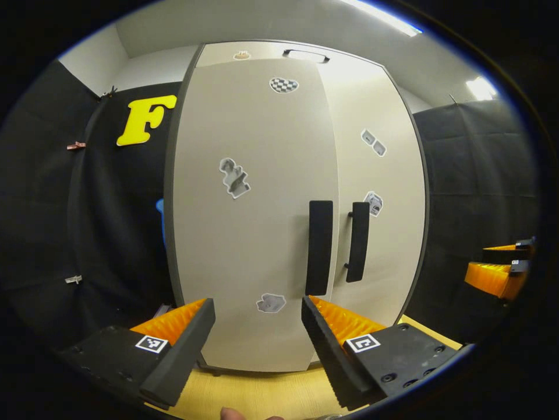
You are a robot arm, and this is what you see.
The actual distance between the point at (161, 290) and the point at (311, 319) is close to 847 mm.
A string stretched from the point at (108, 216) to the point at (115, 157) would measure 314 mm.
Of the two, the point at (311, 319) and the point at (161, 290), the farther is the point at (161, 290).
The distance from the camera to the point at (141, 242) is 630 mm.
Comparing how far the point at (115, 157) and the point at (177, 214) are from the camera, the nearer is the point at (177, 214).
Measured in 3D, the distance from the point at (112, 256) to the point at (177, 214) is 748 mm.
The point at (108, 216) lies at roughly 562 mm from the camera.
